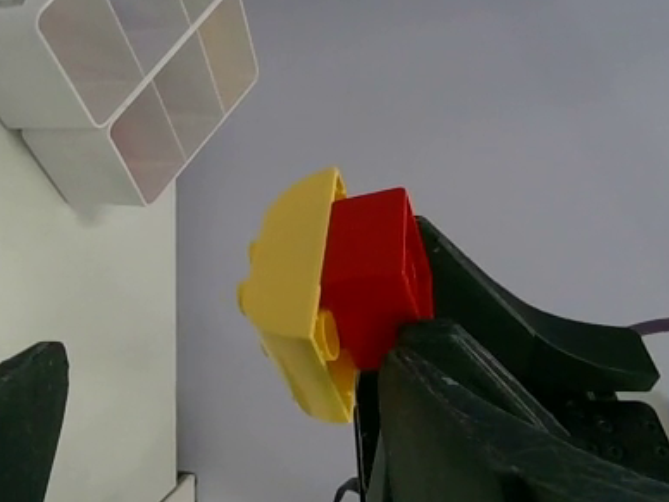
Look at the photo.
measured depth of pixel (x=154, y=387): 27.5 inches
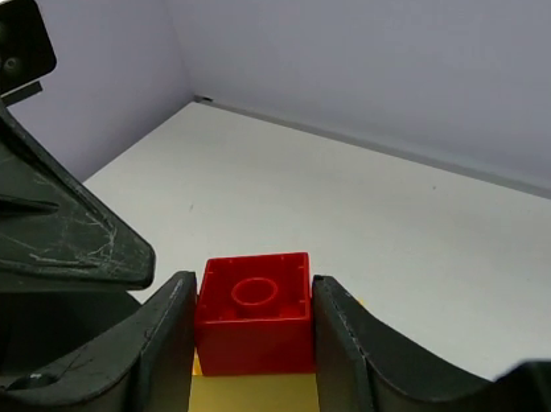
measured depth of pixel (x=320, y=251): 21.4 inches
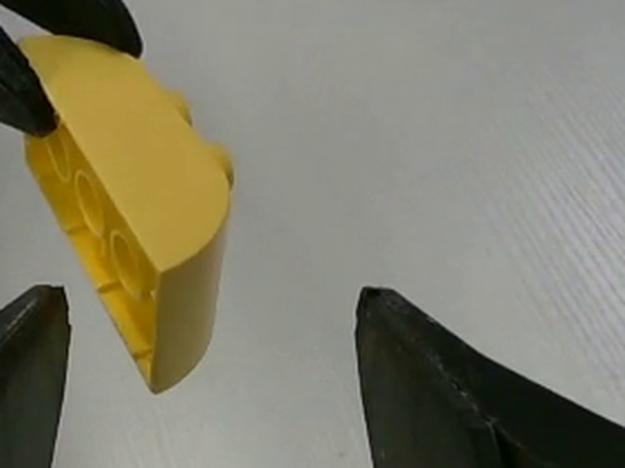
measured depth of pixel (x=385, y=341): 4.8 inches
